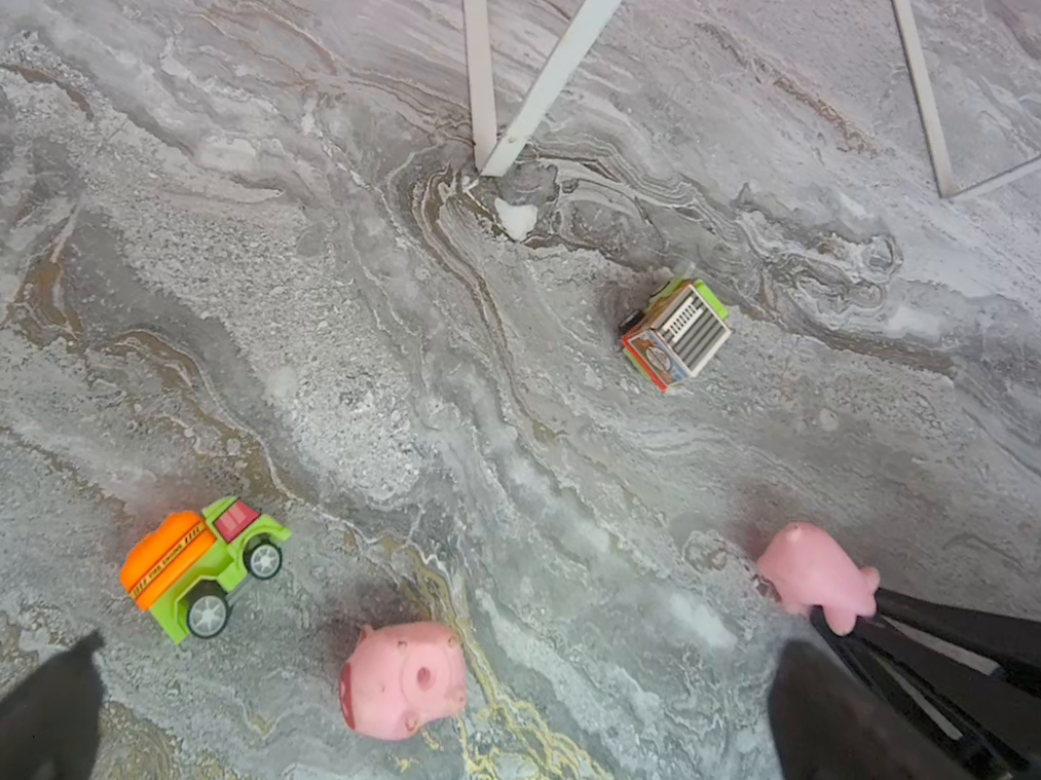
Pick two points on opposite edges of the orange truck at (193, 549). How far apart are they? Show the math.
True size: about 3.1 cm
Opposite edges: (164, 521), (234, 589)
Apparent size = sqrt((234 - 164)^2 + (589 - 521)^2) = 98 px
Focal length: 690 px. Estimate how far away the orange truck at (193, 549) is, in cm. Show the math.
Depth = focal length * true size / apparent size = 690 * 3.1 / 98 = 21.8 cm
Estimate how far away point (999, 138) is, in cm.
42.6
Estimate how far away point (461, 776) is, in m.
0.251
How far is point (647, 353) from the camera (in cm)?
29.1
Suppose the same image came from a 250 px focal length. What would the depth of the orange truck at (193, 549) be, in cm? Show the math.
Depth = focal length * true size / apparent size = 250 * 3.1 / 98 = 7.9 cm
